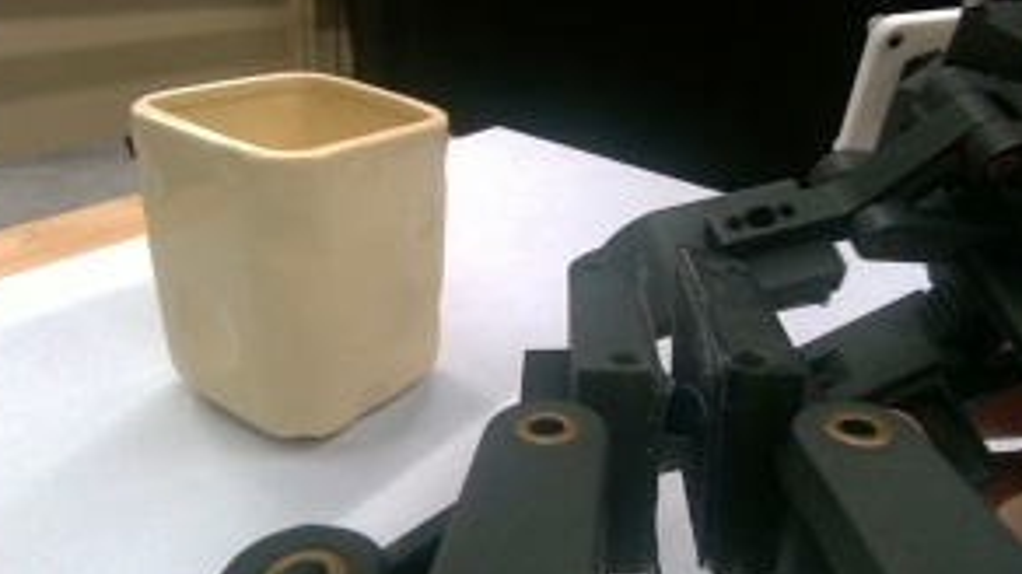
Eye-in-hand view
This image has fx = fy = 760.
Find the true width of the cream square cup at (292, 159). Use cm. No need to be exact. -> ~10 cm
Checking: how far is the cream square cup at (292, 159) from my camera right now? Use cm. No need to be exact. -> ~22 cm
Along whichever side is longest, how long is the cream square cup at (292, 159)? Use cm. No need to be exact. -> ~14 cm
